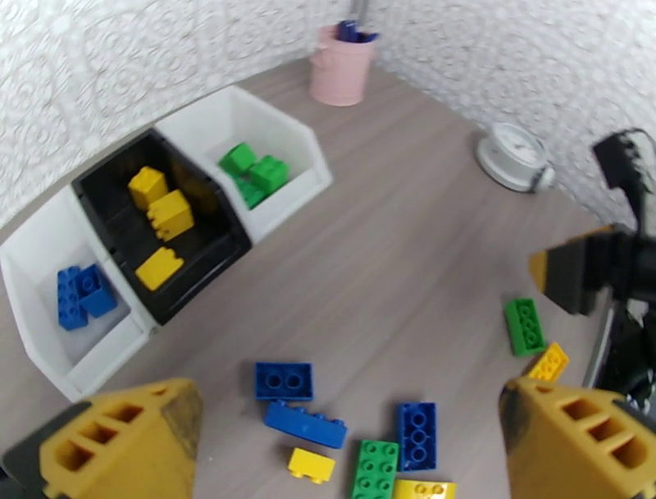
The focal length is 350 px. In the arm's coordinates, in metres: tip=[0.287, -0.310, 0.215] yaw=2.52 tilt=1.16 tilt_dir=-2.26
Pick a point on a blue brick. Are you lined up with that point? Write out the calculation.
Blue brick: pixel (283, 418)
Spot straight below the gripper: (306, 445)
Error right in the picture ≈ -0.020 m
Error up in the picture ≈ 0.019 m
Picture right, in the arm's axes = (cos(yaw), sin(yaw)) = (cos(2.52), sin(2.52)) = (-0.813, 0.582)
Picture up, in the arm's axes = (-sin(yaw), cos(yaw)) = (-0.582, -0.813)
Move = error right * picture right + error up * picture up = -0.020 * (-0.813, 0.582) + 0.019 * (-0.582, -0.813) = (0.005, -0.027) m
Target = tip + move = (0.287, -0.310) + (0.005, -0.027) = (0.292, -0.337) m
Length of the move = sqrt(0.005^2 + (-0.027)^2) = 0.027 m
Lined up (within 0.02 m)? 0.027 >= 0.02, so no
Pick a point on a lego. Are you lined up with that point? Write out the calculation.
Lego: pixel (415, 418)
Spot straight below the gripper: (306, 445)
Error right in the picture ≈ 0.093 m
Error up in the picture ≈ 0.023 m
Picture right, in the arm's axes = (cos(yaw), sin(yaw)) = (cos(2.52), sin(2.52)) = (-0.813, 0.582)
Picture up, in the arm's axes = (-sin(yaw), cos(yaw)) = (-0.582, -0.813)
Move = error right * picture right + error up * picture up = 0.093 * (-0.813, 0.582) + 0.023 * (-0.582, -0.813) = (-0.089, 0.035) m
Target = tip + move = (0.287, -0.310) + (-0.089, 0.035) = (0.198, -0.275) m
Length of the move = sqrt((-0.089)^2 + 0.035^2) = 0.096 m
Lined up (within 0.02 m)? 0.096 >= 0.02, so no
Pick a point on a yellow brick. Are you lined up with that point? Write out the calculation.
Yellow brick: pixel (147, 185)
Spot straight below the gripper: (306, 445)
Error right in the picture ≈ -0.194 m
Error up in the picture ≈ 0.229 m
Picture right, in the arm's axes = (cos(yaw), sin(yaw)) = (cos(2.52), sin(2.52)) = (-0.813, 0.582)
Picture up, in the arm's axes = (-sin(yaw), cos(yaw)) = (-0.582, -0.813)
Move = error right * picture right + error up * picture up = -0.194 * (-0.813, 0.582) + 0.229 * (-0.582, -0.813) = (0.024, -0.299) m
Target = tip + move = (0.287, -0.310) + (0.024, -0.299) = (0.311, -0.609) m
Length of the move = sqrt(0.024^2 + (-0.299)^2) = 0.300 m
Lined up (within 0.02 m)? 0.300 >= 0.02, so no
